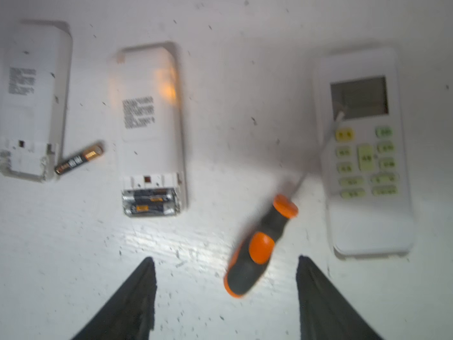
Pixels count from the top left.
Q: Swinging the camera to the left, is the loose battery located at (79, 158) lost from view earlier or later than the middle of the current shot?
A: later
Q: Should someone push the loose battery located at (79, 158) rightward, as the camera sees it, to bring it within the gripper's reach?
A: yes
